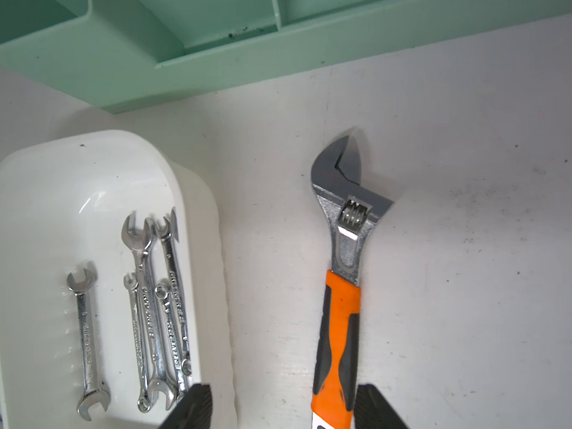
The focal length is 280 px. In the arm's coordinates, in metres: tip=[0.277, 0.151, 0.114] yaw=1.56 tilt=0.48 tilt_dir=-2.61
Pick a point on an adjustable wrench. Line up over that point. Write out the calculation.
Adjustable wrench: pixel (340, 329)
Spot straight below the gripper: (317, 308)
Offset right in the image ≈ 0.016 m
Offset up in the image ≈ -0.008 m
Image right, in the arm's axes = (cos(yaw), sin(yaw)) = (cos(1.56), sin(1.56)) = (0.011, 1.000)
Image up, in the arm's axes = (-sin(yaw), cos(yaw)) = (-1.000, 0.011)
Move = offset right × image right + offset up × image up = 0.016 × (0.011, 1.000) + (-0.008) × (-1.000, 0.011) = (0.008, 0.016) m
Target = tip + move = (0.277, 0.151) + (0.008, 0.016) = (0.285, 0.167) m
Distance to move = √(0.008² + 0.016²) = 0.018 m
Lined up before moving (within 0.02 m)? 0.018 < 0.02, so yes
